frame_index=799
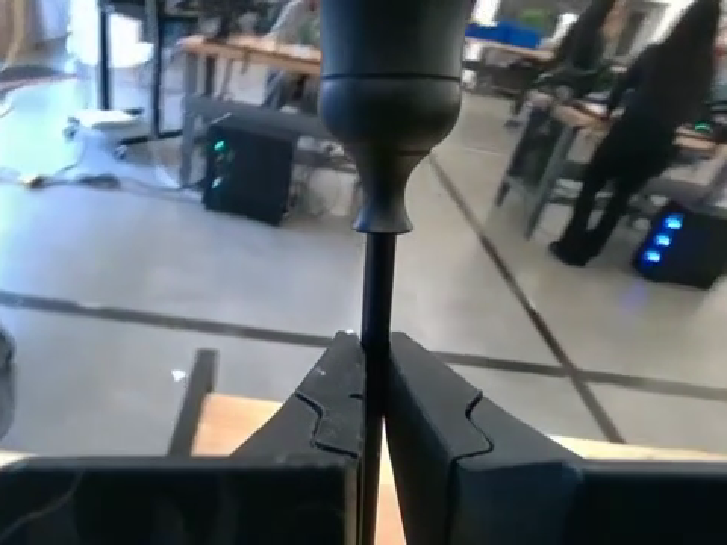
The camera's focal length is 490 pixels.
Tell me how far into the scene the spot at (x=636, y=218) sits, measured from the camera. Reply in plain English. Looks like 3.61 meters.
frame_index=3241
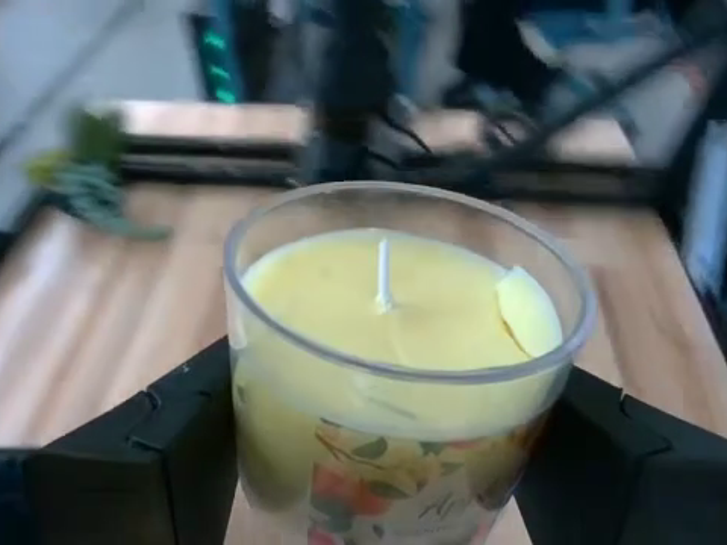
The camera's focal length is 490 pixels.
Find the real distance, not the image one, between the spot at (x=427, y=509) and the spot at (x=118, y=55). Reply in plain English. roughly 3.20 meters
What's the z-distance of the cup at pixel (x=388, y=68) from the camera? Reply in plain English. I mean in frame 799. I'd say 0.08 meters.
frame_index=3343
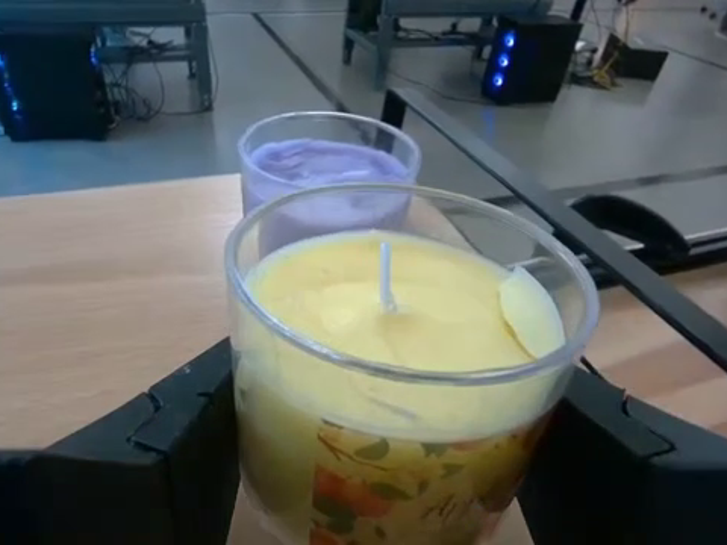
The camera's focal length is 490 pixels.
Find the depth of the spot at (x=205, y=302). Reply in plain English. Estimated at 0.14 meters.
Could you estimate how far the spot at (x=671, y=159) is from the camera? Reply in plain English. I'd say 2.82 meters.
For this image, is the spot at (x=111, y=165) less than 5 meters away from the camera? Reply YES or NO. YES
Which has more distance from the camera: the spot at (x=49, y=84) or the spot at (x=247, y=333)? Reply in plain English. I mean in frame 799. Farther: the spot at (x=49, y=84)
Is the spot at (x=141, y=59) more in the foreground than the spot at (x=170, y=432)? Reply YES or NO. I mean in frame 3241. NO
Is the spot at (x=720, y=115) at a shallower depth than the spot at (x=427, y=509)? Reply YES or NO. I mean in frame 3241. NO
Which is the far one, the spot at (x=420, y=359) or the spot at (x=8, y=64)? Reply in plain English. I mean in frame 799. Looks like the spot at (x=8, y=64).
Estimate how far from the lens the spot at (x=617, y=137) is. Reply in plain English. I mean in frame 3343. That's 3.00 meters.
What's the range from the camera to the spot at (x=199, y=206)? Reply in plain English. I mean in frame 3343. Roughly 0.18 meters.
